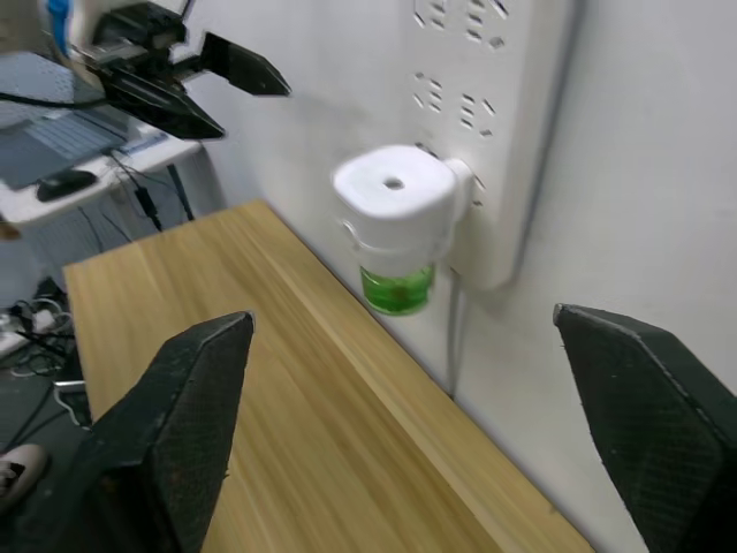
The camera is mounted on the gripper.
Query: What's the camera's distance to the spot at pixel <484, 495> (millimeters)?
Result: roughly 354 mm
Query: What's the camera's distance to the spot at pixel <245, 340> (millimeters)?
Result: roughly 102 mm
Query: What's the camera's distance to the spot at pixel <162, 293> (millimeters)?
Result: roughly 545 mm
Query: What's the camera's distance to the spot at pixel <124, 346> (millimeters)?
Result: roughly 485 mm
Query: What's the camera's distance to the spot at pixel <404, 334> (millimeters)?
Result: roughly 478 mm
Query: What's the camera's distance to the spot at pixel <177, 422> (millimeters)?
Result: roughly 64 mm
